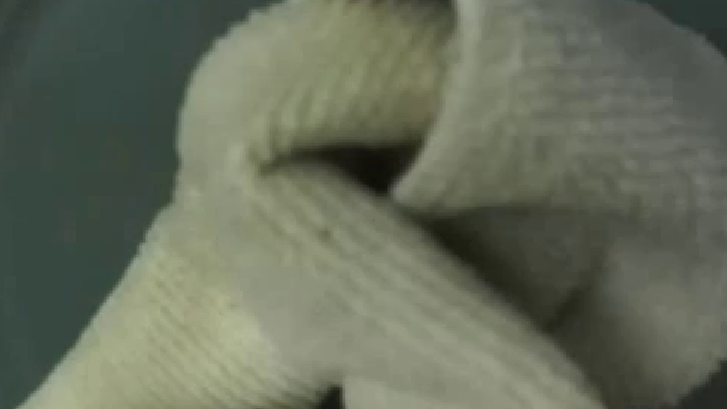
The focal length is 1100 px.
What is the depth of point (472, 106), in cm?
11.9
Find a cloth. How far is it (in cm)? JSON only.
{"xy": [484, 229], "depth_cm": 13.6}
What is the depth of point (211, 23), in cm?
21.2
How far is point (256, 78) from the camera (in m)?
0.128
